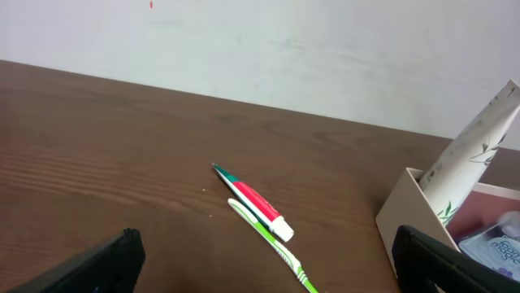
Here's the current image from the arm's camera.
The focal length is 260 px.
- If the photo were read like a map with north at the top, which of the tube located at (470, 155) or the green toothbrush located at (286, 254) would be further north?
- the tube
- Looking from the camera, where would a wedge on the tube located at (470, 155) stop it from drifting sideways into the green toothbrush located at (286, 254), right or left?
- left
- Looking at the front of a transparency of this image, is the tube located at (470, 155) on the right or left of the red-green toothpaste located at (256, 202)?
- right
